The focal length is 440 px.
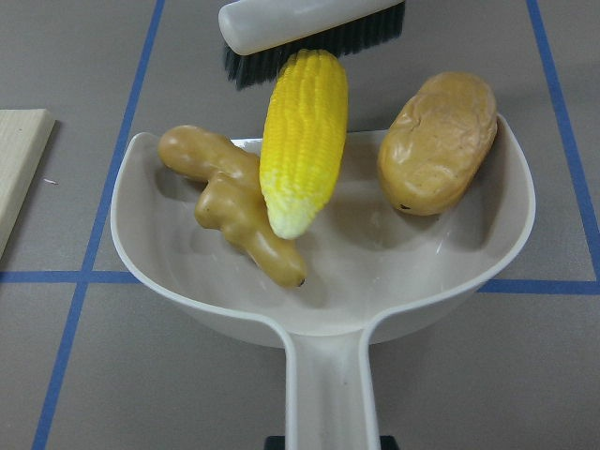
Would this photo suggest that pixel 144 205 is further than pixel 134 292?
No

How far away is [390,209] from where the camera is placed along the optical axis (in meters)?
0.273

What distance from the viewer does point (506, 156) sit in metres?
0.243

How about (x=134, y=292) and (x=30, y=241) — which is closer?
(x=134, y=292)

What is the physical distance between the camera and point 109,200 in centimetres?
38.8

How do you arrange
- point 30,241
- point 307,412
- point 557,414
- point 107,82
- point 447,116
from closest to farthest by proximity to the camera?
point 307,412
point 447,116
point 557,414
point 30,241
point 107,82

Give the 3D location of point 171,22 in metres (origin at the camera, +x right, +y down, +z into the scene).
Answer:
(-0.143, -0.226, 0.481)

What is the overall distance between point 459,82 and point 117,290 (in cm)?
28.9

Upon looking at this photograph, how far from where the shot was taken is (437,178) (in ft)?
0.773

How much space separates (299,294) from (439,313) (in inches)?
3.46

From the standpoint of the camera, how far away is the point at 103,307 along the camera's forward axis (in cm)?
34.4

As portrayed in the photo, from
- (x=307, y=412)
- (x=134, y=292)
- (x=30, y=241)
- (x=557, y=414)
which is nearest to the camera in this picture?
(x=307, y=412)

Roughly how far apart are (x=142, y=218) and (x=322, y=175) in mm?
106

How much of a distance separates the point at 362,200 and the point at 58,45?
0.420m

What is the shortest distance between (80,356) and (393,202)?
10.17 inches

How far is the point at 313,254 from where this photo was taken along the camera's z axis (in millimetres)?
268

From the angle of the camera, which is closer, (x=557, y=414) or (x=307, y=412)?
(x=307, y=412)

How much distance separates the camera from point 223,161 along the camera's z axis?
10.17 inches

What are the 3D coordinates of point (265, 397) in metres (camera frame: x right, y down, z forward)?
(-0.024, 0.116, 0.300)

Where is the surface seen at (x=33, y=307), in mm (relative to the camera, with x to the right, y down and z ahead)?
(-216, 64, 352)

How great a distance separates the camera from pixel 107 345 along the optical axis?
33.0cm

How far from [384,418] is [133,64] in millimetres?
416

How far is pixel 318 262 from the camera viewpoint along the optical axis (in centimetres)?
26.5
